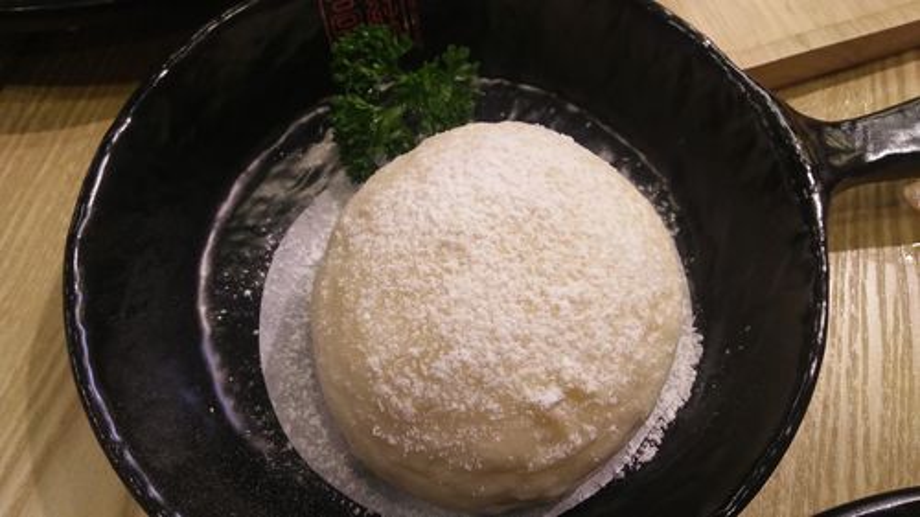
Let me know the depth of the green parsley sprig. Give it in centimeters. Round it. Digits only.
35
Let's figure out how wide the white dough ball is. Give it in centimeters. Round it. Digits only.
9
How far should the jaws open to grab the green parsley sprig, in centimeters? Round it. Digits only.
4
